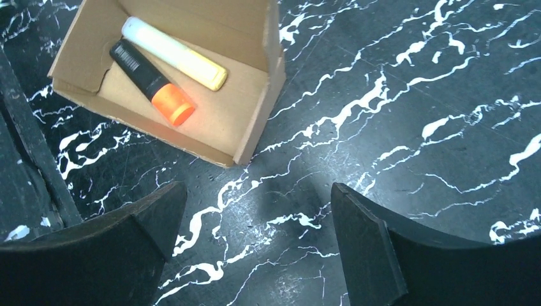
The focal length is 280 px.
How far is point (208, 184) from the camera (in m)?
0.27
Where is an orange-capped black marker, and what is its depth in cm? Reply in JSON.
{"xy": [166, 95], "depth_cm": 25.6}
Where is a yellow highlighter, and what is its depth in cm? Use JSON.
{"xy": [198, 67], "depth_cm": 25.8}
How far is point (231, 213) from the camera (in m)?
0.26
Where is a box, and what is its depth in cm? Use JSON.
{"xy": [228, 29], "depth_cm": 22.9}
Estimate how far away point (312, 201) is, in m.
0.25
